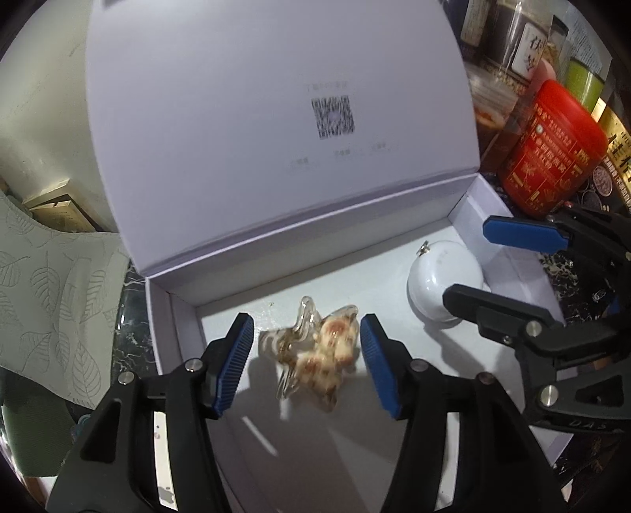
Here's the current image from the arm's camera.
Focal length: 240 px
Need depth of the spot at <296, 153> from the camera.
Answer: 4.2 inches.
From the camera, how far is the spot at <391, 218>?
Answer: 6.0 inches.
Can you see whether the spot at <349, 258> or the spot at <329, 443> is farther from the camera?
Answer: The spot at <349, 258>.
Which is nearer to the camera, would you say: the spot at <117, 285> or the spot at <266, 251>?
Answer: The spot at <266, 251>.
